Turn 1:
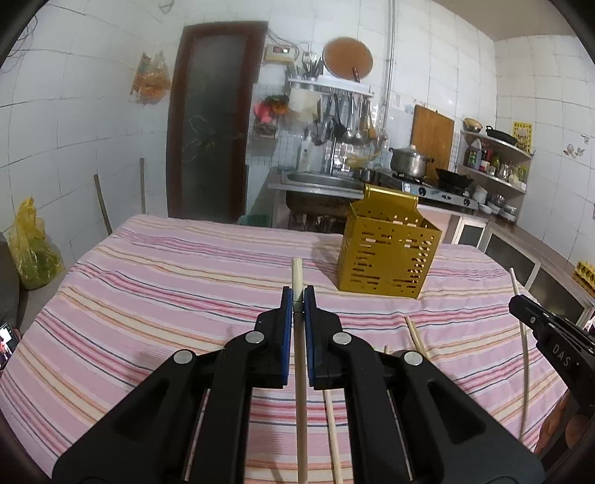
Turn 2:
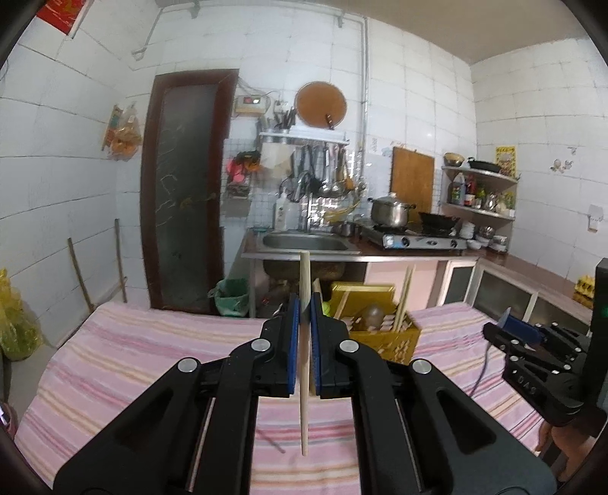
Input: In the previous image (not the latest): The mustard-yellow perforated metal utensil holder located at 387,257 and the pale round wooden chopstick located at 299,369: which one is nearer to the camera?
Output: the pale round wooden chopstick
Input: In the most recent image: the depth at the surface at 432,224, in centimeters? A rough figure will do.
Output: 143 cm
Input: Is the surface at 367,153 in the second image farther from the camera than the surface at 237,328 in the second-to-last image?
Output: yes
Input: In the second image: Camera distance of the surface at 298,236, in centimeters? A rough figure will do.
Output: 142 cm
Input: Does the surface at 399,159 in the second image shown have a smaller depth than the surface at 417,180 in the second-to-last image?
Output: no
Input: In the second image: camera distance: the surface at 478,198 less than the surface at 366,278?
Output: no
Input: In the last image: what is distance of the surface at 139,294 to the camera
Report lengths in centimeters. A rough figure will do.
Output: 152 cm
